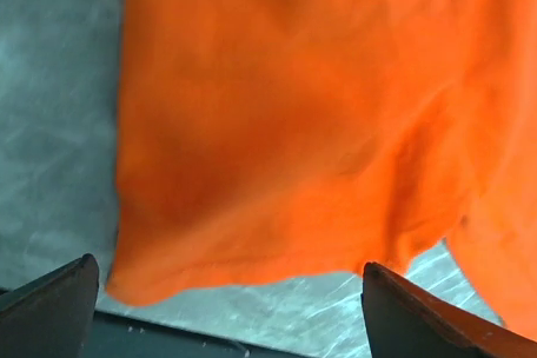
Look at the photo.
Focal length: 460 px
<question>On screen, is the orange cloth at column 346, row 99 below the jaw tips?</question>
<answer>no</answer>
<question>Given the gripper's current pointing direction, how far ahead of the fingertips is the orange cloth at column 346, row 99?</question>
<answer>0.064m</answer>
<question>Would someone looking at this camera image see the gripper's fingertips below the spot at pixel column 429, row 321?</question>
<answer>no</answer>
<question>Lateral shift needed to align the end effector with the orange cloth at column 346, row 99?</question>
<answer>0.043m to the right</answer>
